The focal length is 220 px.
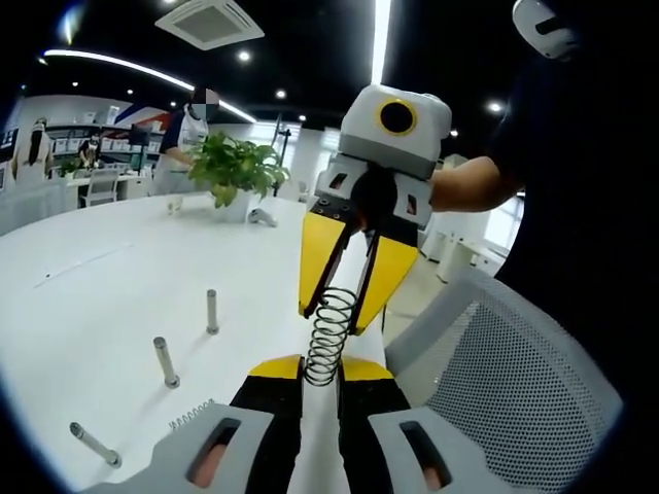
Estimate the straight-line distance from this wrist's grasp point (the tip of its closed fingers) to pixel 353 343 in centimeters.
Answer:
18.4

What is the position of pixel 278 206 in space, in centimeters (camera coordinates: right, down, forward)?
(-30.6, -30.6, 133.8)

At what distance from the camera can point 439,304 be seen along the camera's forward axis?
25.1cm

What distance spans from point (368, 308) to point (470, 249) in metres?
3.70

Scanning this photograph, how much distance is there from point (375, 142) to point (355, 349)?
0.811ft

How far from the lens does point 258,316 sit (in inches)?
11.51

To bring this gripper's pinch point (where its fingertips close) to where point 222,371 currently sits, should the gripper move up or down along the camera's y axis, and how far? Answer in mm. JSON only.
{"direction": "down", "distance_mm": 62}

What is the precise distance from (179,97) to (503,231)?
7714mm

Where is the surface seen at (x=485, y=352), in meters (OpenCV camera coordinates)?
(0.171, 0.105, 0.170)

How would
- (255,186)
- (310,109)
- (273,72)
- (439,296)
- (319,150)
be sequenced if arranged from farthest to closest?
(319,150), (310,109), (273,72), (255,186), (439,296)

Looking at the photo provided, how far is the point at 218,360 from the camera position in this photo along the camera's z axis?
196mm

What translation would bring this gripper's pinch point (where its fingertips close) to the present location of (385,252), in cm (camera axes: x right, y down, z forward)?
(2.3, -5.9, -1.9)

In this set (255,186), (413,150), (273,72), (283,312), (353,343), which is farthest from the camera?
(273,72)

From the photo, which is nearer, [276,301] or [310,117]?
[276,301]

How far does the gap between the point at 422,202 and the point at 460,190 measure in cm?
21.8

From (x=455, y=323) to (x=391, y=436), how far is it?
0.23 m

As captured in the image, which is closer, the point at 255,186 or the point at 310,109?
the point at 255,186

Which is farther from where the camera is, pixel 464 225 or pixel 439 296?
pixel 464 225

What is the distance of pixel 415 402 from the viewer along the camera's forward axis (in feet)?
0.69

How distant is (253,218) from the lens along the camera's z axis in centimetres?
81.2

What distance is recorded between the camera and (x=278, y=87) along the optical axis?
3202 mm

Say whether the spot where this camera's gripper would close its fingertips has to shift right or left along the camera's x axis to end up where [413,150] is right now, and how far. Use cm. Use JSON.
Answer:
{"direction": "right", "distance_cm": 5.7}

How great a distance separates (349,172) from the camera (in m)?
0.14

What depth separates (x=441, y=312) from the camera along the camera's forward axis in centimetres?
24.5

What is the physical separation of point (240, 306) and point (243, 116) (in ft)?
17.75

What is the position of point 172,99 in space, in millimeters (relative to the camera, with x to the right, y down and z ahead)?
(-3506, -3533, 3023)

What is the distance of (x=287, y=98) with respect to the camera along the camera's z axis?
3564 mm
